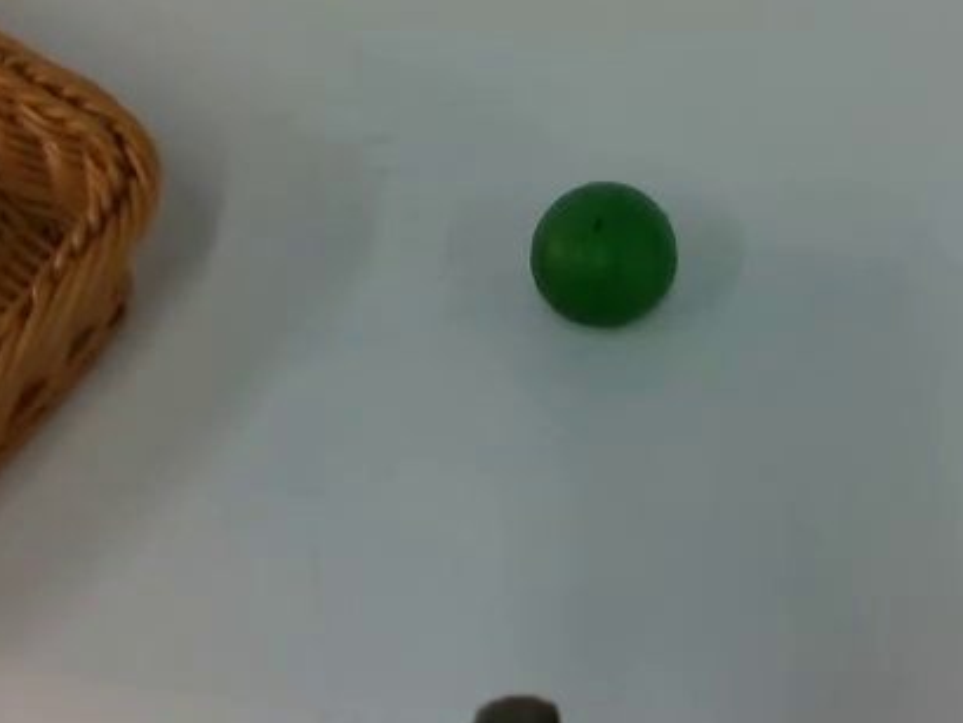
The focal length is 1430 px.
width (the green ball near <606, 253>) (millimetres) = 44
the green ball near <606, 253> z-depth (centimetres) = 42.1
